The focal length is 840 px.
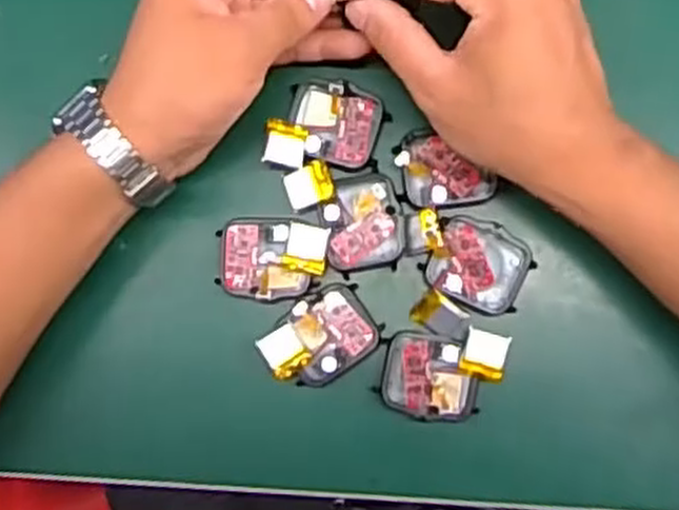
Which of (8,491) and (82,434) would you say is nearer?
(82,434)

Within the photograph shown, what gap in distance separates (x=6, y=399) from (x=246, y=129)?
171mm

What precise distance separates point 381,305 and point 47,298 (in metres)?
0.152

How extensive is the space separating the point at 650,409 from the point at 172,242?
23.9 cm

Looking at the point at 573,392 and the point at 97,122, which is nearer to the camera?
the point at 97,122

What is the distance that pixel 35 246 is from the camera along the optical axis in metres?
0.346

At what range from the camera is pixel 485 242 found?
0.394m

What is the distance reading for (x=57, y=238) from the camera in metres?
0.350

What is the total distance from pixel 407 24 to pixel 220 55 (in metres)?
0.079

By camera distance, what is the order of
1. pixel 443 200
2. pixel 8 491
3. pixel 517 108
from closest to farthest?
pixel 517 108, pixel 443 200, pixel 8 491

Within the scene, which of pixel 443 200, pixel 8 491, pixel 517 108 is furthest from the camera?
pixel 8 491

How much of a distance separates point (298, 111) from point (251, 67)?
59 millimetres

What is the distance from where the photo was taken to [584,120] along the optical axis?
33.4 centimetres

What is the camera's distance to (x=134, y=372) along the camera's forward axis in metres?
0.406

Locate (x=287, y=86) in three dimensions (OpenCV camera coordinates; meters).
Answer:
(-0.024, -0.079, 0.396)

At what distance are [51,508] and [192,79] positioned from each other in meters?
0.583

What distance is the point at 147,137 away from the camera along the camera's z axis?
34.4 cm

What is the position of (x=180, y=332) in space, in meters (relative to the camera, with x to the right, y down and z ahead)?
(-0.077, 0.038, 0.407)

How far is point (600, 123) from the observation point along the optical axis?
1.107 feet

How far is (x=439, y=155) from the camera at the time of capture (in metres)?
0.385

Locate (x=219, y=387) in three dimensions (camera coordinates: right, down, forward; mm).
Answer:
(-59, 65, 410)

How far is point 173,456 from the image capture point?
0.410 m

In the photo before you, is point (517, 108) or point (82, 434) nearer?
point (517, 108)
